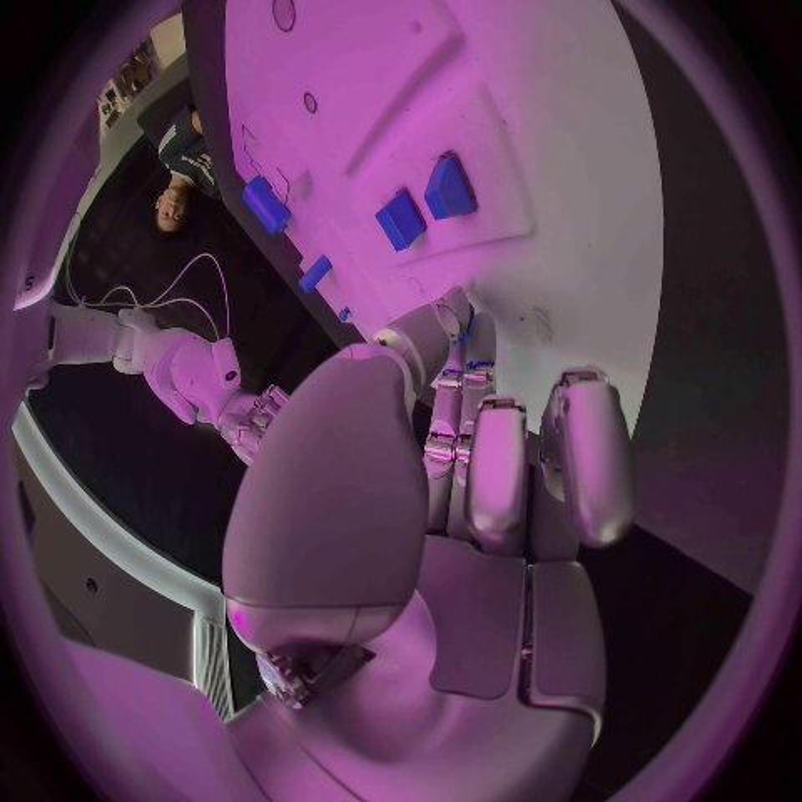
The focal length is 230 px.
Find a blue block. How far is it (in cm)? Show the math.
Pixel: (401, 221)
Endpoints: (389, 201), (413, 241)
Span in pixels = sqrt((413 - 389)^2 + (241 - 201)^2) = 47 px
Physical span: about 2.1 cm
Distance = focal length * physical span / span in pixels = 230 * 2.1 / 47 = 10.3 cm
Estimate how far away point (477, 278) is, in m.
0.126
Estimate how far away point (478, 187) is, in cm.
7.7
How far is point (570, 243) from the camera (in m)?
0.070
